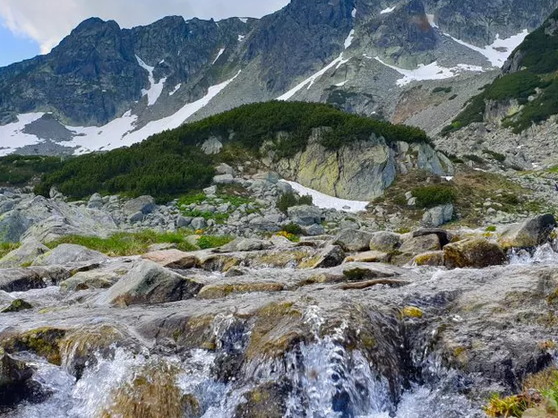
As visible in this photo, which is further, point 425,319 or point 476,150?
point 476,150

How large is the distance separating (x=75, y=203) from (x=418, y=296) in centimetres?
3209

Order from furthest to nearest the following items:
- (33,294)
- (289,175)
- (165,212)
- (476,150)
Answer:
(476,150) → (289,175) → (165,212) → (33,294)

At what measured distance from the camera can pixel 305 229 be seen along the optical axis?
23684 mm

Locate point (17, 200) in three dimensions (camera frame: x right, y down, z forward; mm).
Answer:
(-16773, -589, 33261)

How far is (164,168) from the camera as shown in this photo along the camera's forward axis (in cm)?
3658

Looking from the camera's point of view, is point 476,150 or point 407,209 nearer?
point 407,209

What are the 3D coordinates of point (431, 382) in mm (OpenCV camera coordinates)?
(1709, 1943, 5558)

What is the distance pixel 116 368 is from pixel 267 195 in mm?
24848

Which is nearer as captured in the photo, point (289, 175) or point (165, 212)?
point (165, 212)

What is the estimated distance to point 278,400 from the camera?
4996 mm

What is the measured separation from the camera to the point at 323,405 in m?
5.00

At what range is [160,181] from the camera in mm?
33791

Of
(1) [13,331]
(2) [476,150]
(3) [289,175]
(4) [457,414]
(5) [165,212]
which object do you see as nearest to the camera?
(4) [457,414]

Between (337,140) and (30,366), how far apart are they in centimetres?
3250

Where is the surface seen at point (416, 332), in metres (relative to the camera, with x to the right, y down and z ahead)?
(1.74, 1.56, 6.27)

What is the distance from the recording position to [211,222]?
84.8ft

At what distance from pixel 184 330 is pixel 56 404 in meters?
1.72

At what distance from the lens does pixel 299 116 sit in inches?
1625

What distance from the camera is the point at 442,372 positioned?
5.58m

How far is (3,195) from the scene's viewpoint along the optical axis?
41585 millimetres

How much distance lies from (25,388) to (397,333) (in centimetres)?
420

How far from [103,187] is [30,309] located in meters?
28.9
